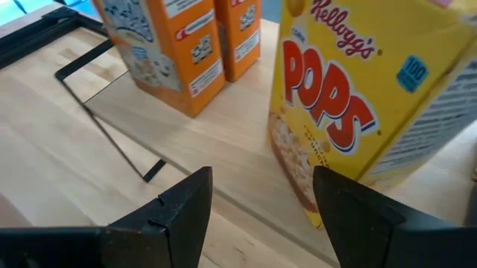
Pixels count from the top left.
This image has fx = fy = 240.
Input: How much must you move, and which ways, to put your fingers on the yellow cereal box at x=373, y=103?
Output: Right 29 millimeters, up 39 millimeters and back 25 millimeters.
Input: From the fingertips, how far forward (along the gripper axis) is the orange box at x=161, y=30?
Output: 51 millimeters.
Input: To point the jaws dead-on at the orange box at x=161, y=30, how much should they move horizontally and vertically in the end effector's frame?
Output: Left 56 millimeters and up 63 millimeters.
